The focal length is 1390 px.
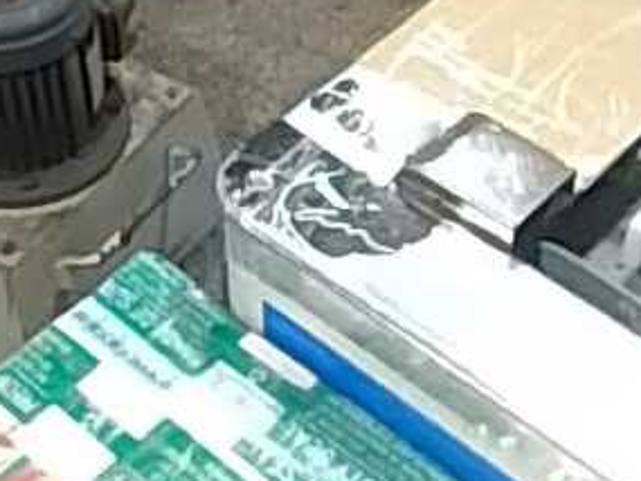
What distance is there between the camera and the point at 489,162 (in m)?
0.739

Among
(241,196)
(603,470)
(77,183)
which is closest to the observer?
(603,470)

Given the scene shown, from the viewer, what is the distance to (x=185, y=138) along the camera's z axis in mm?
1527

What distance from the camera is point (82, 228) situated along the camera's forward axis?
1459 millimetres

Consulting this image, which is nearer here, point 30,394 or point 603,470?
point 603,470

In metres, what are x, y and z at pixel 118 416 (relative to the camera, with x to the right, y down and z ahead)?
(-0.106, 0.092, 0.741)

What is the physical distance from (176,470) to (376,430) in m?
0.105

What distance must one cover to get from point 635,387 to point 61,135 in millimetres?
867

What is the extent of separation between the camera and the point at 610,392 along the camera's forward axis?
0.672m

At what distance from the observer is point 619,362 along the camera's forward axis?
2.231 ft

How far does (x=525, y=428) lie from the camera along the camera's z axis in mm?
678

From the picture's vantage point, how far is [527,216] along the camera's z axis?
72.1 centimetres

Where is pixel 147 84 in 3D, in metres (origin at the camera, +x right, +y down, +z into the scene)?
(-0.193, -0.174, 1.541)

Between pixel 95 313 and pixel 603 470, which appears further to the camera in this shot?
pixel 95 313

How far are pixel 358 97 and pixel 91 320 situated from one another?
0.646ft

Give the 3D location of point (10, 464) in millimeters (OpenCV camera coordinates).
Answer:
(-158, 113, 724)

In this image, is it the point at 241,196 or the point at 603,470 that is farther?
the point at 241,196

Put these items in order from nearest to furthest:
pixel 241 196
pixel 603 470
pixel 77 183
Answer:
pixel 603 470 < pixel 241 196 < pixel 77 183

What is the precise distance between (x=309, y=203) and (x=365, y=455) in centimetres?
13.5

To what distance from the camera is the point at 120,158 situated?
150.0 centimetres

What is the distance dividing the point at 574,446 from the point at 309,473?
14.2 centimetres

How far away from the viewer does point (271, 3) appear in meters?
2.033

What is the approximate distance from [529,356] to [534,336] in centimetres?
1.1
